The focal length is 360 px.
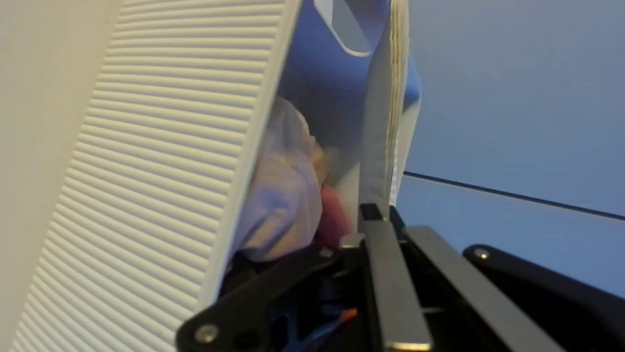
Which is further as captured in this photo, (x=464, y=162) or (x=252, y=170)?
(x=464, y=162)

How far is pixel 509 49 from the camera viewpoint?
643 millimetres

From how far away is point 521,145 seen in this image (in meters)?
0.671

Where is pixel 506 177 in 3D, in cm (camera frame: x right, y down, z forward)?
(37.0, 0.0, 69.2)

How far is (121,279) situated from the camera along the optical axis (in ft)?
0.655

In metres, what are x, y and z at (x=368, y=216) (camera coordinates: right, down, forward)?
(0.023, 0.016, 0.153)

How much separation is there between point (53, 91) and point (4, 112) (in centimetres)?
3.1

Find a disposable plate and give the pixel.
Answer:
[378,127]

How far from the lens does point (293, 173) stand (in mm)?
341

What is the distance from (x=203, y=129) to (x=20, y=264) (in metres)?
0.168

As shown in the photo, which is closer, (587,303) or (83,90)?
(587,303)

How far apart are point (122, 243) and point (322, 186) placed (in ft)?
0.924

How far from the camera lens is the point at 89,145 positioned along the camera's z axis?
24.3cm

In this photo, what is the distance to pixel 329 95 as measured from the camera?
18.52 inches

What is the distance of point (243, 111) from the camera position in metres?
0.185

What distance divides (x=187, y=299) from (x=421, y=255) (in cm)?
11.8

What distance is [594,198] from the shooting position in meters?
0.644

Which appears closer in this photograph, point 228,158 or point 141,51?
point 228,158
